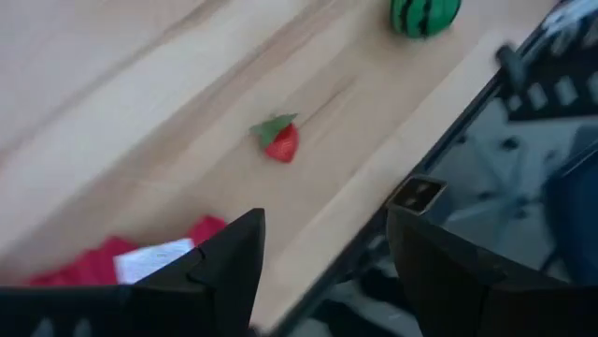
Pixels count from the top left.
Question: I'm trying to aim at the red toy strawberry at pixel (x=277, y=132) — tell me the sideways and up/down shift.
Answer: Left: 29 millimetres; up: 6 millimetres

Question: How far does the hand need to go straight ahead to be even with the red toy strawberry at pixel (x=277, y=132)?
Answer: 125 millimetres

